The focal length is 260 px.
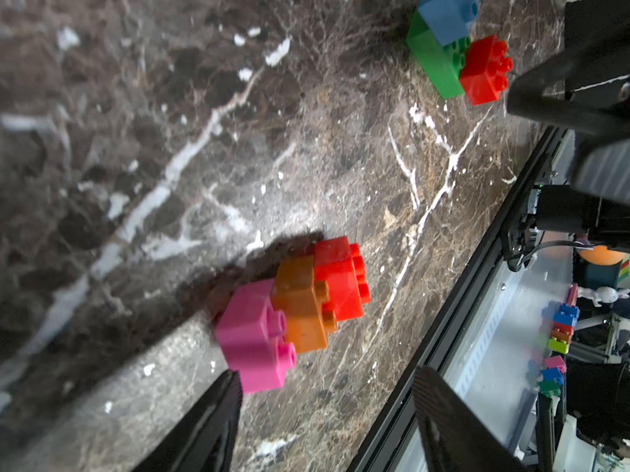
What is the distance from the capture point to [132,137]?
0.100 m

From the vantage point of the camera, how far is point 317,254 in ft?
0.468

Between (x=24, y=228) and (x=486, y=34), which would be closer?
(x=24, y=228)

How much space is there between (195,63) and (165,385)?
0.421 ft

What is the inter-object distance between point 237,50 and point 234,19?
1.2 centimetres

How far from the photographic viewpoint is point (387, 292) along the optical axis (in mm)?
208

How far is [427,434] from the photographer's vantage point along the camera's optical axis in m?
0.085

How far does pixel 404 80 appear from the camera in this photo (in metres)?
0.191

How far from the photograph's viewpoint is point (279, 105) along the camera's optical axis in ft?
0.438

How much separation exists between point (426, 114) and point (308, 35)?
0.394 ft

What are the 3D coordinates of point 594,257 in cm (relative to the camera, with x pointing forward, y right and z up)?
(65.0, 71.1, -5.0)

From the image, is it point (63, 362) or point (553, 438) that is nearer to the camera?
point (63, 362)

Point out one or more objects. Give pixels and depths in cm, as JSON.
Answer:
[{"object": "green brick", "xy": [435, 61], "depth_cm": 19.1}, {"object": "pink brick", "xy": [252, 339], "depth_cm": 10.5}, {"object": "brown-orange brick", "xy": [299, 303], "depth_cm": 11.8}]

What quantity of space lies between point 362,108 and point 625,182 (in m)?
0.127

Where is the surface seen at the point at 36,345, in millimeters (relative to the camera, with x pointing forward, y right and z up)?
(92, -93, -34)

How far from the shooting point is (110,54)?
0.093 m

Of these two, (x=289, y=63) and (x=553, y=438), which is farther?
(x=553, y=438)

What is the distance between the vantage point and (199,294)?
0.122 m
